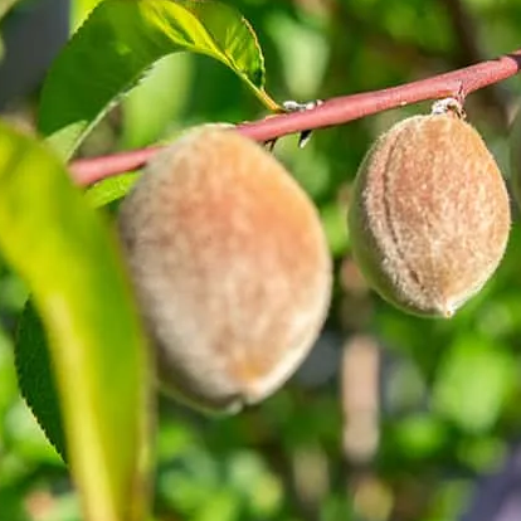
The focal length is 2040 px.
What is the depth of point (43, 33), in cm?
74.5
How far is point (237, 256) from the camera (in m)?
0.267
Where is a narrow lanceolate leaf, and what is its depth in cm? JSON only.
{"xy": [68, 317], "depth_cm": 24.1}
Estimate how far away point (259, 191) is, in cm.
27.4
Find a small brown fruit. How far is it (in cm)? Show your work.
Position in the image: (227, 267)
Endpoints: (205, 126), (248, 403)
Apparent size = √((248 − 205)² + (403 − 126)²) = 280 px
Physical size ≈ 3.7 cm
Distance = focal length × physical size ÷ apparent size = 2040 × 3.7 ÷ 280 = 27.0 cm
